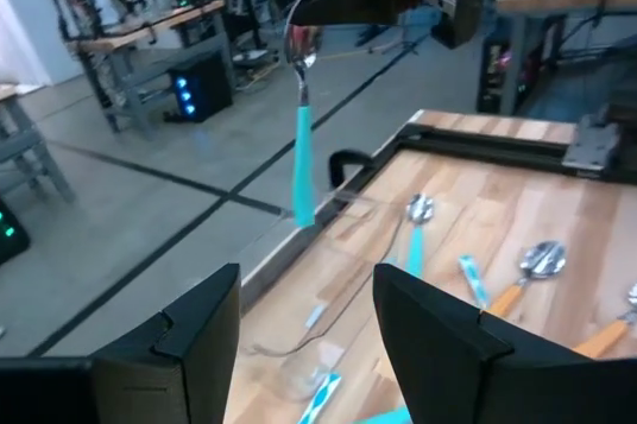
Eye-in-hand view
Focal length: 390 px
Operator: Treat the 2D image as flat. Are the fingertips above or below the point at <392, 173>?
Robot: below
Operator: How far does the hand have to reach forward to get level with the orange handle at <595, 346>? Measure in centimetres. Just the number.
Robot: 22.9
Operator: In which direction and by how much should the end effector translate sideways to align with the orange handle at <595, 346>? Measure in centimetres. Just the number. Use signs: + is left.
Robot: -32.6
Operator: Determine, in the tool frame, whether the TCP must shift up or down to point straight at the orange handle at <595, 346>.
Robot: down
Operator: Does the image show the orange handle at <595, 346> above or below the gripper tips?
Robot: below
